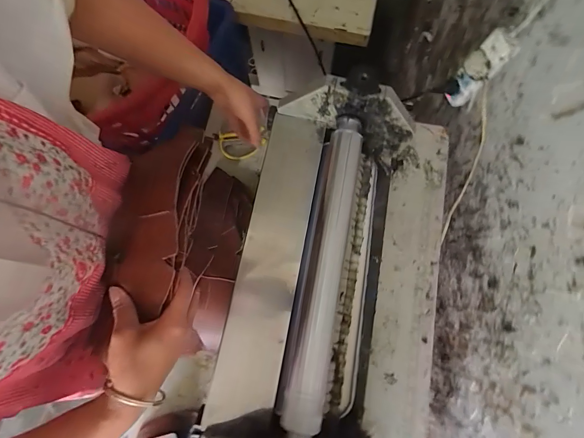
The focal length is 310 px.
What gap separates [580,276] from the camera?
15.34 inches

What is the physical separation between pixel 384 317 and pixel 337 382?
184 millimetres

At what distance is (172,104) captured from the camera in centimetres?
62.1

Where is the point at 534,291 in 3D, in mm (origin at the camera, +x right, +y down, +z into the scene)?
(367, 109, 464)

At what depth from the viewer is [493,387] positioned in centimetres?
53.6

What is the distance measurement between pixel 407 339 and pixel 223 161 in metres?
0.505

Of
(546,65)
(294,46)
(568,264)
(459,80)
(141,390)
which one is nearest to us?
(141,390)

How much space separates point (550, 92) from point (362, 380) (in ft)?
1.836

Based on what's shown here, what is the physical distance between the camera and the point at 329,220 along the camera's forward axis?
1.703 ft

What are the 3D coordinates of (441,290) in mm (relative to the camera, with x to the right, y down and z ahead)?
(368, 173, 765)

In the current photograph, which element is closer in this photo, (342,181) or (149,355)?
(149,355)

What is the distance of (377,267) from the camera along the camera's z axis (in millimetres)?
573

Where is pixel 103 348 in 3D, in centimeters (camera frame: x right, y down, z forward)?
(-24.2, 16.6, 42.5)

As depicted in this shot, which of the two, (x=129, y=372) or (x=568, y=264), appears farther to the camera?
(x=568, y=264)

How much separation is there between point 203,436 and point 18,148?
37.5 cm

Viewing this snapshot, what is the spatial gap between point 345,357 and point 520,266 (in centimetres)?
32.5

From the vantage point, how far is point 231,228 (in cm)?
59.4

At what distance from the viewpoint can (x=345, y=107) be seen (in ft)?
1.508

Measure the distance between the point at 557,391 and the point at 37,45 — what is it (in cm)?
65.5

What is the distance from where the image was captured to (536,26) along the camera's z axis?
534mm

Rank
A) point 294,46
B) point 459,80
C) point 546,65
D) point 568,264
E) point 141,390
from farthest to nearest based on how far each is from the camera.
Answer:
point 294,46 → point 459,80 → point 546,65 → point 568,264 → point 141,390

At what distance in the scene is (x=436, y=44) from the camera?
1.002 meters

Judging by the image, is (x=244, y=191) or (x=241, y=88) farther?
(x=244, y=191)
